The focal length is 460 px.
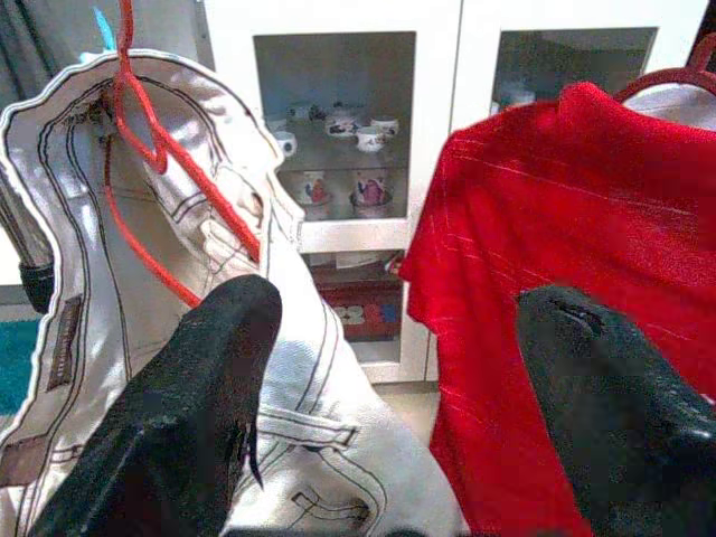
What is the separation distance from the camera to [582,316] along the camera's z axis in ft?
0.267

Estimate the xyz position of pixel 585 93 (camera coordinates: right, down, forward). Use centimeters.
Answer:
(12.9, -10.1, 25.9)

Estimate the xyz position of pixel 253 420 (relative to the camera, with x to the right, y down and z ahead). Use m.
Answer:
(-0.021, 0.029, 0.088)

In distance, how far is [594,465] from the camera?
7.4 cm

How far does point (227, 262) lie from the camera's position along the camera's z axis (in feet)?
0.702

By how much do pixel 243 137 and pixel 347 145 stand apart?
0.601 metres

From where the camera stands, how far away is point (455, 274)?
41.7cm

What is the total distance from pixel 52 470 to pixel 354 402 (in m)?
0.227

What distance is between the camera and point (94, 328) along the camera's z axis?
266 mm

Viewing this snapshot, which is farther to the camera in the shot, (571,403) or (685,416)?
(571,403)

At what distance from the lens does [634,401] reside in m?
0.064

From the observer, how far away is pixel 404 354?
0.971 m

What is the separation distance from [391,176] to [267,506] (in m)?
0.678

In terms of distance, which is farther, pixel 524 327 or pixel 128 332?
pixel 128 332

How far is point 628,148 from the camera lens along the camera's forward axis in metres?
0.251

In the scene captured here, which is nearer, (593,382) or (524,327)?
(593,382)

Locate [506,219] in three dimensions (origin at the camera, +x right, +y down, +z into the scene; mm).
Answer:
(114, -39, 358)

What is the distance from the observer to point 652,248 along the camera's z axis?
267mm

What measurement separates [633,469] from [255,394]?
2.50 inches

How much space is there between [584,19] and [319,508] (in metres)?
0.718

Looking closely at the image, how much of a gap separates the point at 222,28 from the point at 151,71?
460mm

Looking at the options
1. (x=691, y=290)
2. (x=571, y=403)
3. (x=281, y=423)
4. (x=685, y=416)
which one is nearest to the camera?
(x=685, y=416)

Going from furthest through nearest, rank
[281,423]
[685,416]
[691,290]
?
[691,290]
[281,423]
[685,416]
